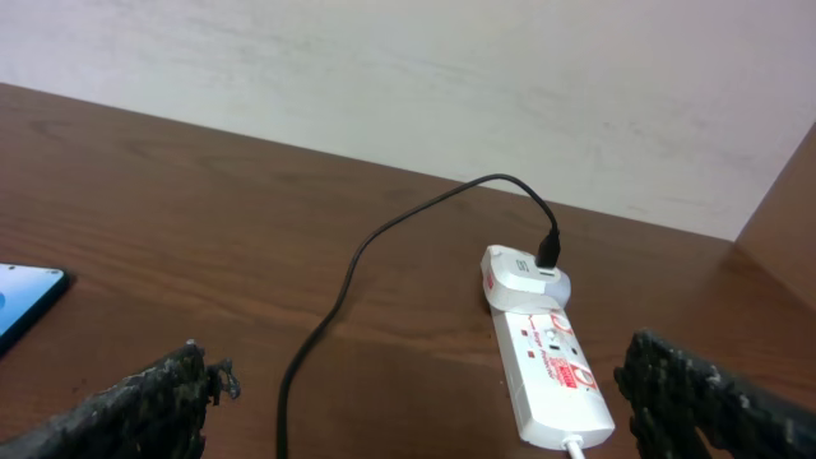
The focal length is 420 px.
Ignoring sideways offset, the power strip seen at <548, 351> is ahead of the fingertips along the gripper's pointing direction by 18.1 centimetres.
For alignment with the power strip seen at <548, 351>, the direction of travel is right.
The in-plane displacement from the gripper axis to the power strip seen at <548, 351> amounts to 11.2 centimetres right and 15.0 centimetres down.
